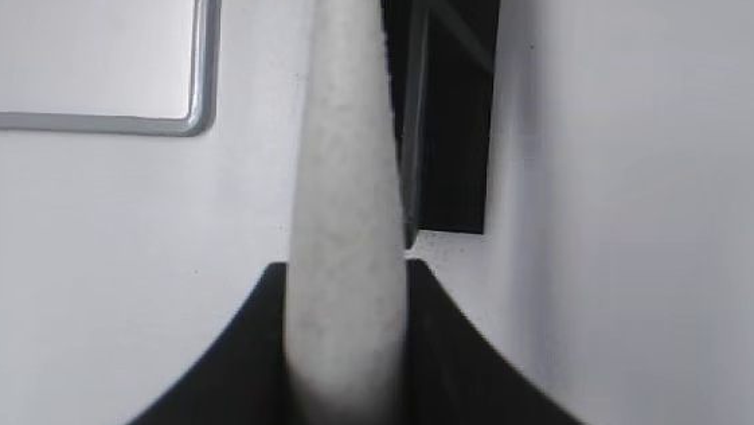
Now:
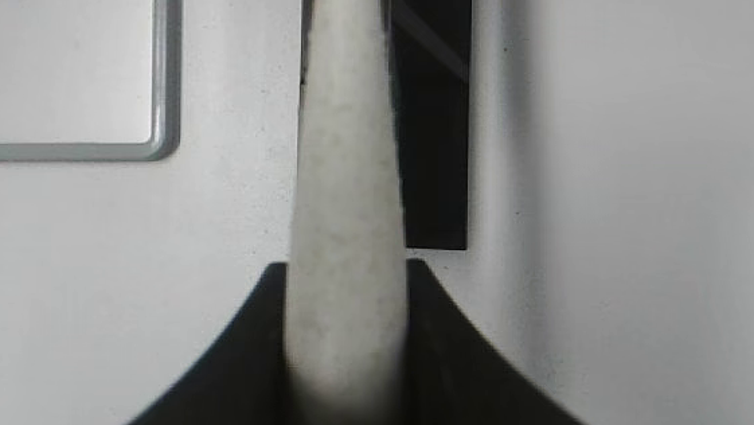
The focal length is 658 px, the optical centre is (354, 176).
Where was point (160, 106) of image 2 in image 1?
[198, 84]
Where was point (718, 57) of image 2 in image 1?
[736, 61]
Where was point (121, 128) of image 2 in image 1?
[159, 103]
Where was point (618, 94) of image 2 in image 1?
[638, 93]
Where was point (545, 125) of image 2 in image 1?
[565, 119]
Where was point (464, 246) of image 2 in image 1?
[481, 231]
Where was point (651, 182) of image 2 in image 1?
[664, 178]
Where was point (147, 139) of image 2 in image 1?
[184, 115]
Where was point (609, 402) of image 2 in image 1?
[612, 386]
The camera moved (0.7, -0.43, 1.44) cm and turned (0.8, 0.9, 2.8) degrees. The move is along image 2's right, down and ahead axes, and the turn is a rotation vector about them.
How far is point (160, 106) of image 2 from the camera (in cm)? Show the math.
Same point in image 1: (198, 84)
Lens distortion: small
Without the rotation = (198, 84) rotated by (-0.8, -0.9, -2.8) degrees = (183, 101)
Parallax in x = 183 - 160 = 23 px
Pixels from centre = 183 - 354 = -171 px
Depth = (focal length * move right - pixels from centre * move ahead) / parallax = (658 * 0.7 - (-171) * 1.44) / 23 = (460.6 - (-246.24)) / 23 = 706.84 / 23 = 30.7 cm
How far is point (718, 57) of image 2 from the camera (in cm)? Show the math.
Same point in image 1: (736, 61)
Lens distortion: small
Without the rotation = (736, 61) rotated by (-0.8, -0.9, -2.8) degrees = (716, 53)
Parallax in y = 53 - 57 = -4 px, too small to triangulate
Depth ~ 29.2 cm
